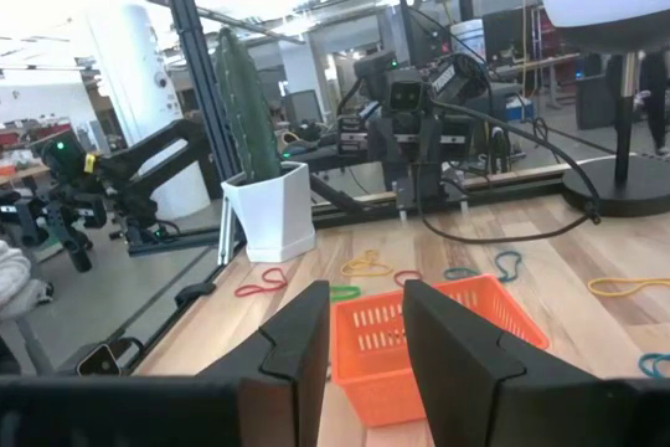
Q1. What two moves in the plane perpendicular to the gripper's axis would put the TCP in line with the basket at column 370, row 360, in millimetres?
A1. right 27, then down 197

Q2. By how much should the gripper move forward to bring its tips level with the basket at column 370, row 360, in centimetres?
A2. 21.6

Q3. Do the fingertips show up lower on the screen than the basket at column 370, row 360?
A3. no

